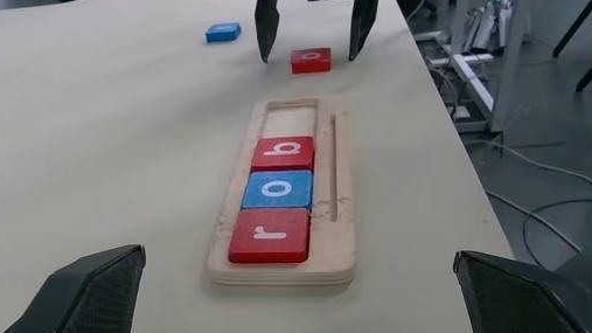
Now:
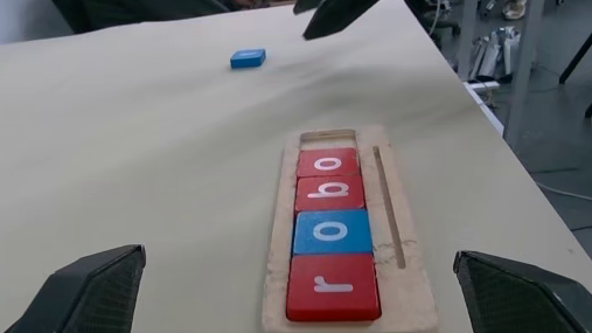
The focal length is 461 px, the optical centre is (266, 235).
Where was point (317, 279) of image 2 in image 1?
[257, 229]
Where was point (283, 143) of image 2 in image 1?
[250, 111]
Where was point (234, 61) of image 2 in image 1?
[209, 34]
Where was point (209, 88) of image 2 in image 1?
[186, 58]
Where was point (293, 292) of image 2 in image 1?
[236, 239]
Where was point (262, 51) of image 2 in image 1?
[236, 26]
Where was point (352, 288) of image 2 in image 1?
[285, 235]
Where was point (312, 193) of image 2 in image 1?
[267, 156]
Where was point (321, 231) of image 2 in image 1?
[269, 189]
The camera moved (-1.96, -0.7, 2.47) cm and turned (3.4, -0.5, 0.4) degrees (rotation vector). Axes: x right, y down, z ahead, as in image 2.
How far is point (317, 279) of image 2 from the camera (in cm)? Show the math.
Same point in image 1: (257, 229)
Lens distortion: small
With the camera's turn undone = (257, 229) rotated by (-3.4, 0.5, -0.4) degrees = (261, 256)
Disparity in x = 261 − 317 = -56 px
Pixels from centre = 261 − 266 = -5 px
Depth = (focal length × move right − pixels from centre × move ahead) ÷ disparity = (461 × (-1.96) − (-5) × 2.47) ÷ (-56) = (-903.56 − (-12.35)) ÷ (-56) = -891.21 ÷ (-56) = 15.9 cm
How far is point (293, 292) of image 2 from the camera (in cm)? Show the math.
Same point in image 1: (236, 239)
Lens distortion: small
With the camera's turn undone = (236, 239) rotated by (-3.4, 0.5, -0.4) degrees = (240, 267)
Disparity in x = 240 − 293 = -53 px
Pixels from centre = 240 − 266 = -26 px
Depth = (focal length × move right − pixels from centre × move ahead) ÷ disparity = (461 × (-1.96) − (-26) × 2.47) ÷ (-53) = (-903.56 − (-64.22)) ÷ (-53) = -839.34 ÷ (-53) = 15.8 cm
